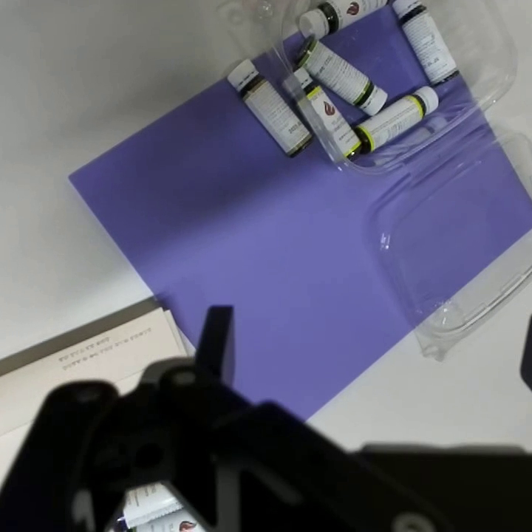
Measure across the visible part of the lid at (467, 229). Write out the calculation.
True size ≈ 15.7 cm
Endpoints: (426, 150), (505, 302)
Size in pixels = √((505 − 426)² + (302 − 150)²) = 171 px
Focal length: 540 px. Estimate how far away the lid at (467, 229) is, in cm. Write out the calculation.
Depth = focal length × true size / size in pixels = 540 × 15.7 / 171 = 49.6 cm
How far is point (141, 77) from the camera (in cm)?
40.4
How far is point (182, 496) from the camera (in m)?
0.11
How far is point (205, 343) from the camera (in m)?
0.13
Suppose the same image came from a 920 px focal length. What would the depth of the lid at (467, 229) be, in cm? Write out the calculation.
Depth = focal length × true size / size in pixels = 920 × 15.7 / 171 = 84.5 cm
